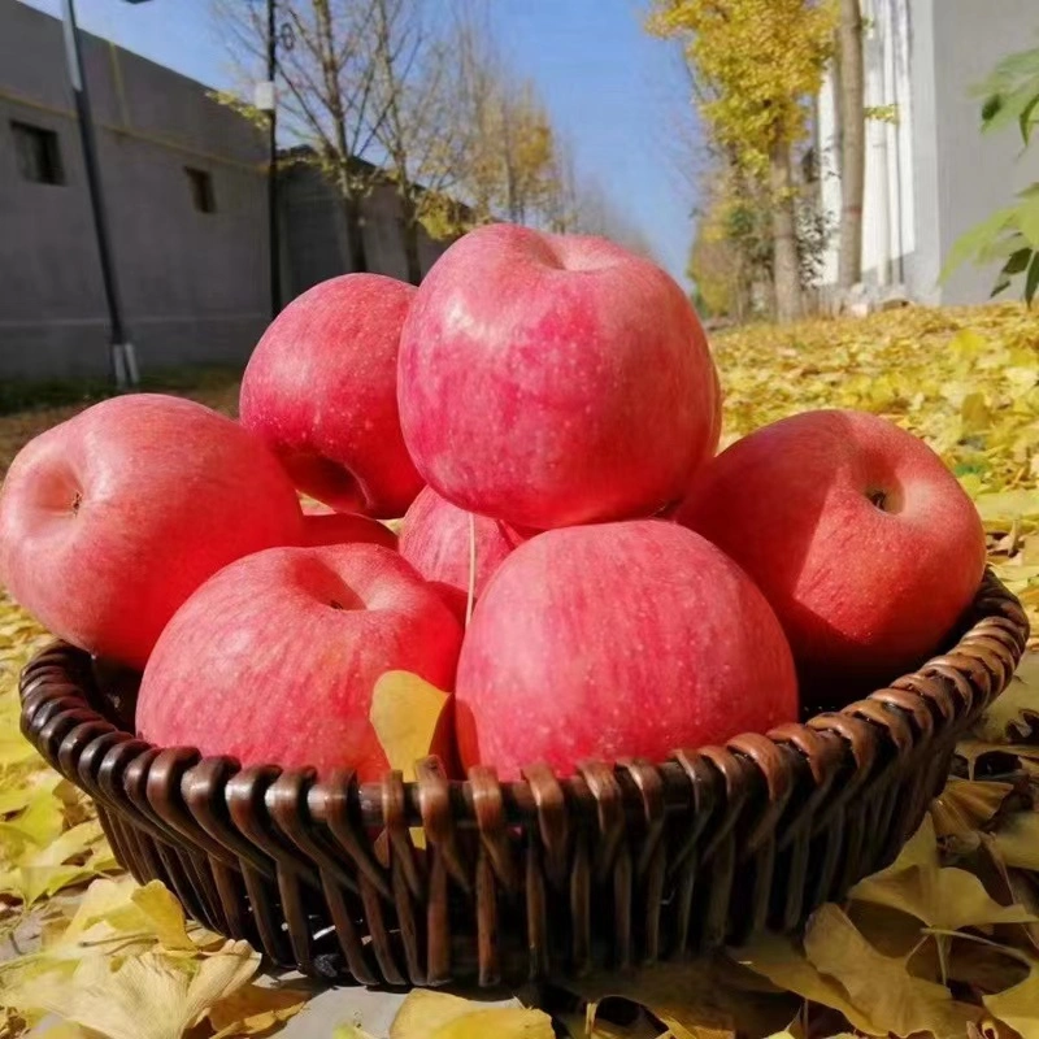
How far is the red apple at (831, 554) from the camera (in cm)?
25.8
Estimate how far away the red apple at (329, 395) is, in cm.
32.0
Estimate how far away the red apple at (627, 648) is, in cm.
21.1
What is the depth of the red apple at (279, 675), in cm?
22.3
